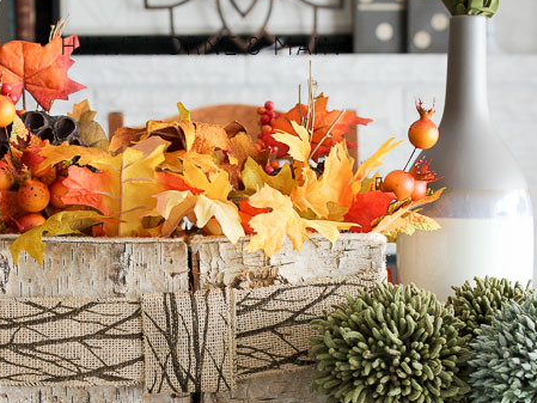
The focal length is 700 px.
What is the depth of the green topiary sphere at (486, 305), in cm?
51.5
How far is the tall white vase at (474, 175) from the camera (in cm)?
58.7
